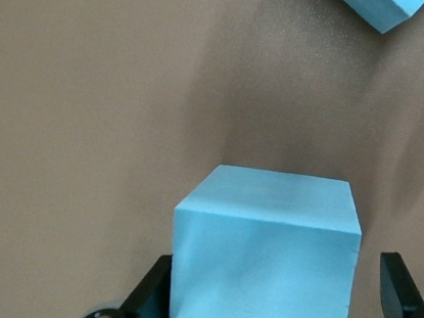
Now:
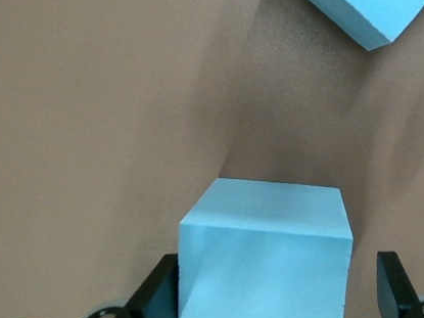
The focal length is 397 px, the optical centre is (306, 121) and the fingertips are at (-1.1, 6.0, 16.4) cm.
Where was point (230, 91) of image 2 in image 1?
[235, 76]
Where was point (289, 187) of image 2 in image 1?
[295, 177]
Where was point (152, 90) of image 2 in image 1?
[153, 75]
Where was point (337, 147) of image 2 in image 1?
[348, 137]
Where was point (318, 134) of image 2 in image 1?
[327, 123]
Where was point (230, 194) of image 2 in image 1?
[231, 181]
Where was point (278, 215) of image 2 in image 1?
[282, 205]
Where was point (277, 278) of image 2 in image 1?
[277, 273]
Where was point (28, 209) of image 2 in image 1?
[24, 206]
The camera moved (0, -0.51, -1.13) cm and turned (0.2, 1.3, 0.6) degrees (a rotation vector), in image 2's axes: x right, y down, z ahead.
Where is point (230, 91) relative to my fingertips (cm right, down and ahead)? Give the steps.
In image 1: (235, 76)
Lens distortion: small
Corrected for the turn = (235, 76) rotated by (-0.2, -1.3, -0.6) degrees = (225, 78)
Parallax in y = 78 - 91 = -13 px
Pixels from centre = 78 - 121 = -43 px
Depth = (focal length * move down - pixels from centre * move ahead) / parallax = (397 * (-0.51) - (-43) * (-1.13)) / (-13) = (-202.47 - 48.59) / (-13) = -251.06 / (-13) = 19.3 cm
Right of the camera = (x - centre x) * depth / focal length = (230 - 306) * 19.3 / 397 = -3.7 cm
Down from the camera = (y - centre y) * depth / focal length = (91 - 121) * 19.3 / 397 = -1.5 cm
From the fingertips = (right, down, depth) - fingertips = (-3.7, -1.5, 19.3) - (-1.1, 6.0, 16.4) = (-2.6, -7.5, 2.9) cm
Between the fingers? no
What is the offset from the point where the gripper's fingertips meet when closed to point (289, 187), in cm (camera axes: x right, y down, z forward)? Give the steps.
In image 1: (295, 177)
Lens distortion: small
Corrected for the turn = (295, 177) rotated by (-0.2, -1.3, -0.6) degrees = (287, 179)
Parallax in y = 179 - 187 = -8 px, too small to triangulate
Depth ~ 18.6 cm
Right of the camera = (x - centre x) * depth / focal length = (289 - 306) * 18.6 / 397 = -0.8 cm
Down from the camera = (y - centre y) * depth / focal length = (187 - 121) * 18.6 / 397 = 3.1 cm
From the fingertips = (right, down, depth) - fingertips = (-0.8, 3.1, 18.6) - (-1.1, 6.0, 16.4) = (0.3, -2.9, 2.2) cm
Between the fingers? no
